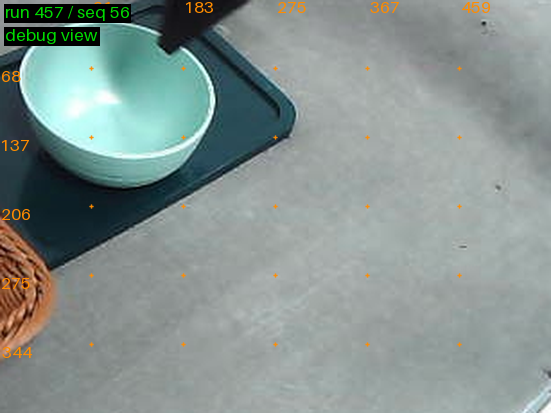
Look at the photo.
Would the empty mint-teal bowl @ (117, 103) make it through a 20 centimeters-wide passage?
Yes.
